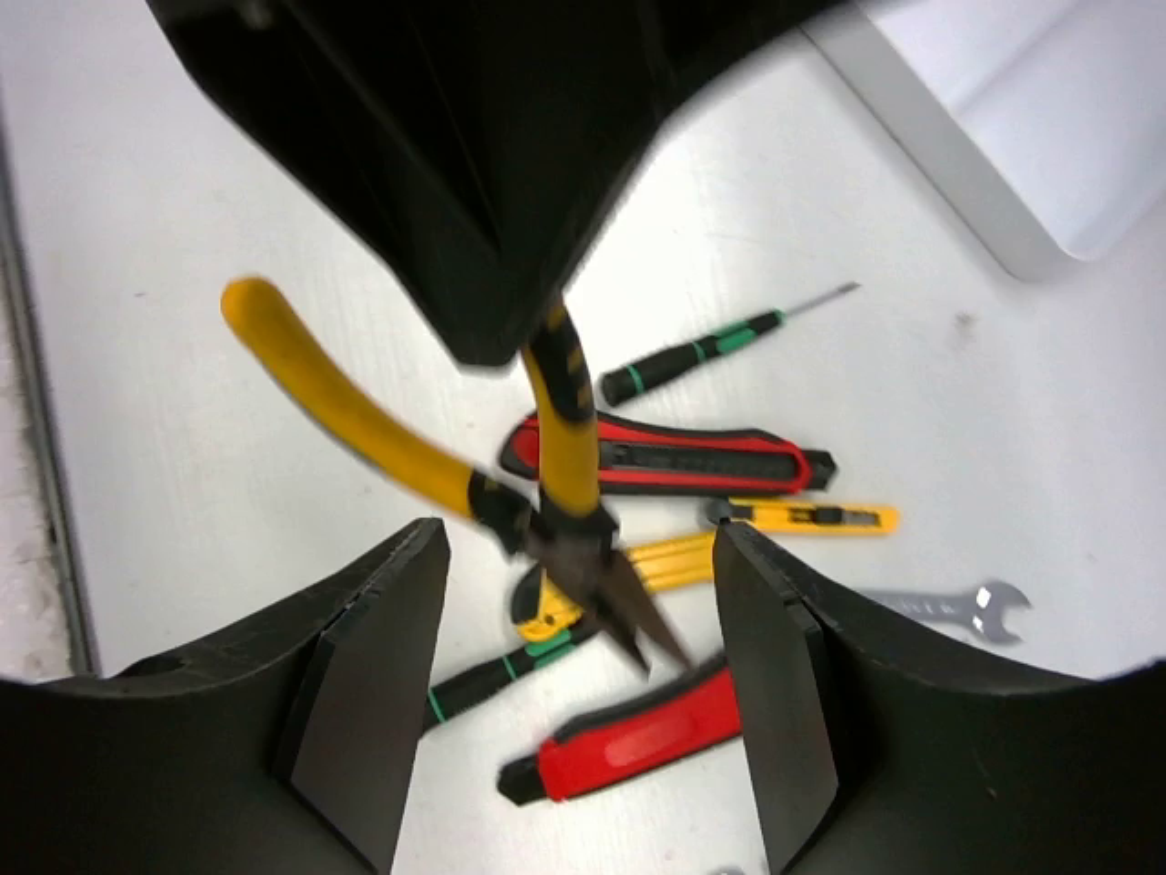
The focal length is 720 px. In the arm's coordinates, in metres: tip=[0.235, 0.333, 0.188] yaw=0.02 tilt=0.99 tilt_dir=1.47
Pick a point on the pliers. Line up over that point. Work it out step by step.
Pliers: pixel (547, 483)
Where the gripper would land: (565, 533)
Gap right in the image ≈ -0.005 m
Gap up in the image ≈ 0.011 m
Image right, in the arm's axes = (cos(yaw), sin(yaw)) = (cos(0.02), sin(0.02)) = (1.000, 0.020)
Image up, in the arm's axes = (-sin(yaw), cos(yaw)) = (-0.020, 1.000)
Move = gap right × image right + gap up × image up = -0.005 × (1.000, 0.020) + 0.011 × (-0.020, 1.000) = (-0.005, 0.011) m
Target = tip + move = (0.235, 0.333) + (-0.005, 0.011) = (0.230, 0.344) m
Distance to move = √((-0.005)² + 0.011²) = 0.012 m
Lined up before moving (within 0.02 m)? 0.012 < 0.02, so yes
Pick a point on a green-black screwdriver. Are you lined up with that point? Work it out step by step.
Green-black screwdriver: pixel (711, 350)
Where the gripper would land: (565, 533)
Gap right in the image ≈ 0.093 m
Gap up in the image ≈ 0.082 m
Image right, in the arm's axes = (cos(yaw), sin(yaw)) = (cos(0.02), sin(0.02)) = (1.000, 0.020)
Image up, in the arm's axes = (-sin(yaw), cos(yaw)) = (-0.020, 1.000)
Move = gap right × image right + gap up × image up = 0.093 × (1.000, 0.020) + 0.082 × (-0.020, 1.000) = (0.091, 0.084) m
Target = tip + move = (0.235, 0.333) + (0.091, 0.084) = (0.326, 0.417) m
Distance to move = √(0.091² + 0.084²) = 0.124 m
Lined up (within 0.02 m)? 0.124 ≥ 0.02, so no
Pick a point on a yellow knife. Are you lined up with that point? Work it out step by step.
Yellow knife: pixel (811, 520)
Where the gripper would land: (565, 533)
Gap right in the image ≈ 0.143 m
Gap up in the image ≈ 0.002 m
Image right, in the arm's axes = (cos(yaw), sin(yaw)) = (cos(0.02), sin(0.02)) = (1.000, 0.020)
Image up, in the arm's axes = (-sin(yaw), cos(yaw)) = (-0.020, 1.000)
Move = gap right × image right + gap up × image up = 0.143 × (1.000, 0.020) + 0.002 × (-0.020, 1.000) = (0.143, 0.005) m
Target = tip + move = (0.235, 0.333) + (0.143, 0.005) = (0.378, 0.338) m
Distance to move = √(0.143² + 0.005²) = 0.143 m
Lined up (within 0.02 m)? 0.143 ≥ 0.02, so no
